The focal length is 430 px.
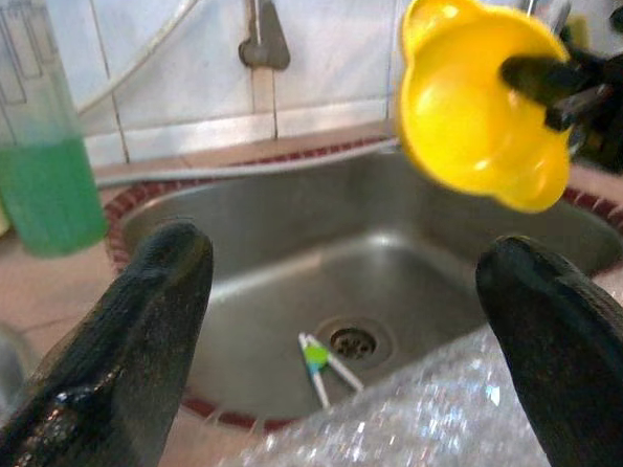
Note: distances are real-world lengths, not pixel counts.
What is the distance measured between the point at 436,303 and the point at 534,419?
1.483 feet

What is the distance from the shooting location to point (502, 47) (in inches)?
10.60

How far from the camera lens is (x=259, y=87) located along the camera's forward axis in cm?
53.7

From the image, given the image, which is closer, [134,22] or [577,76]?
[577,76]

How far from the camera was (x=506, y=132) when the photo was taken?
284 mm

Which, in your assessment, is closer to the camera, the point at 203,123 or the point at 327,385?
the point at 327,385

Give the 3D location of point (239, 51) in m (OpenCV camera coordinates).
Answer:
(-0.087, -0.217, 0.503)

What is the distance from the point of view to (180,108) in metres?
0.49

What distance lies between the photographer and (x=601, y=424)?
0.210 ft

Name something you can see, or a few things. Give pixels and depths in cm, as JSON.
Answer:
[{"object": "drain", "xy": [353, 343], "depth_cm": 46.1}]

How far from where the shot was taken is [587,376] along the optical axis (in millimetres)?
67

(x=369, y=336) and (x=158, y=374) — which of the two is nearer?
(x=158, y=374)

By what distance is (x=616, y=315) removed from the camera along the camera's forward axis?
0.220 feet

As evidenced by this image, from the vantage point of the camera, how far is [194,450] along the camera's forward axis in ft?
0.57

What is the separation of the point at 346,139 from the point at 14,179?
15.70 inches

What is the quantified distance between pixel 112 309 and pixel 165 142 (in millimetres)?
470

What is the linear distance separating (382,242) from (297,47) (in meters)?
0.29

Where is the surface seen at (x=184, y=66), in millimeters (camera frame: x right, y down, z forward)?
(-144, -190, 479)
